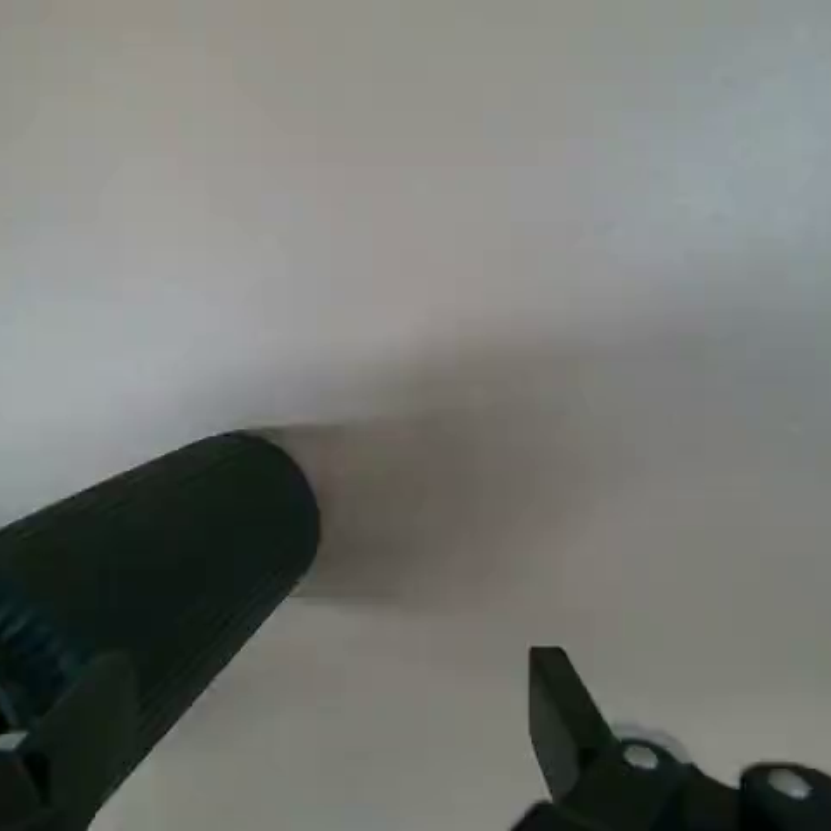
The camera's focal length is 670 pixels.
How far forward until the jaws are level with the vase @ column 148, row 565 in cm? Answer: In the gripper's forward direction, the gap from the tips to the vase @ column 148, row 565 measures 8.1 centimetres.
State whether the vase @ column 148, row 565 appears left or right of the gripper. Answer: Horizontally, the vase @ column 148, row 565 is offset from the gripper to the left.
